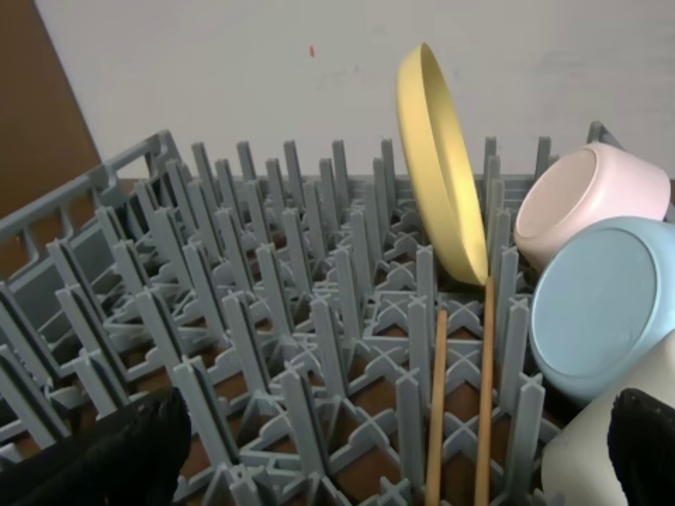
Relative to my fingertips, how far to the side is the chopsticks at (435, 408)? -> right 25 millimetres
Along the approach vector, what's the offset from the TCP to the chopsticks at (435, 408)? -> about 131 millimetres
